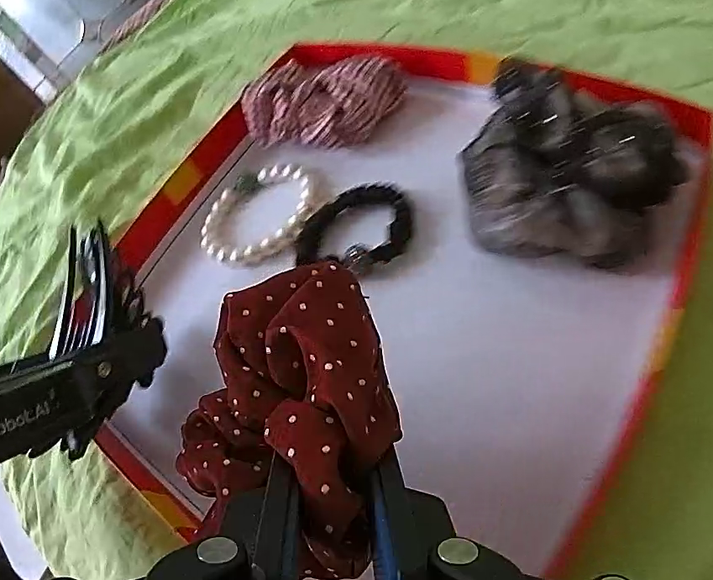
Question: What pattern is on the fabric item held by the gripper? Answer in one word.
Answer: Dots

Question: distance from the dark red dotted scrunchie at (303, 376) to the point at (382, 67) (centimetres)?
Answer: 20.9 centimetres

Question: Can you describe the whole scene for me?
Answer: A gripper is holding a dark red scrunchie over a white tray with a red and yellow rim. In the tray are a pink bunched item, a white beaded loop, a black loop and a sheer grey bunched fabric item. The tray rests on a wrinkled light green cloth, and a black mechanical part is visible at the left.

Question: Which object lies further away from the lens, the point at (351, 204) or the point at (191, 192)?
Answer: the point at (191, 192)

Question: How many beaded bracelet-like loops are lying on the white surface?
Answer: Two loops

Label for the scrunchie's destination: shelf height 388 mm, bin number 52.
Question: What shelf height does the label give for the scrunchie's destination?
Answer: The label gives a shelf height of 388 mm.

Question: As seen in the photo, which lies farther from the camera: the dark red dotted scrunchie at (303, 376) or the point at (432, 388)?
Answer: the point at (432, 388)

